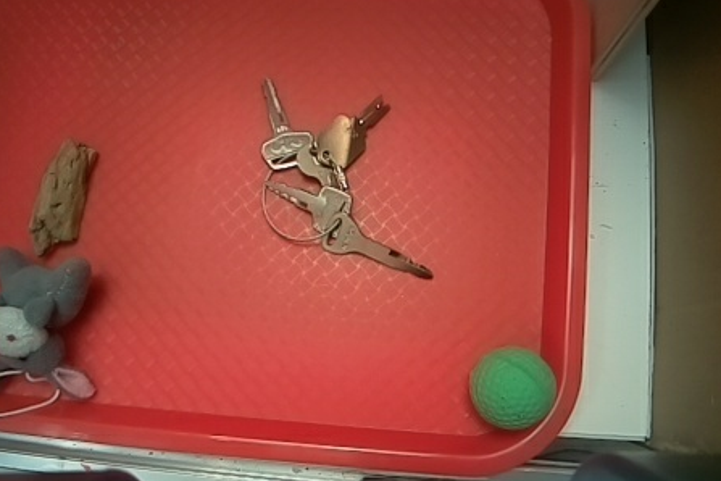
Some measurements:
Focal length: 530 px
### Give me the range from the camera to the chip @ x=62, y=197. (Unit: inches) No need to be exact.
12 inches.

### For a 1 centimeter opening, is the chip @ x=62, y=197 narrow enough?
No.

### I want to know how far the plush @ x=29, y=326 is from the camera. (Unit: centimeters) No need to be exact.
26 centimeters.

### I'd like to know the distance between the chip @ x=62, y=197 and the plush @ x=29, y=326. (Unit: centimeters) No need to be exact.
8 centimeters.

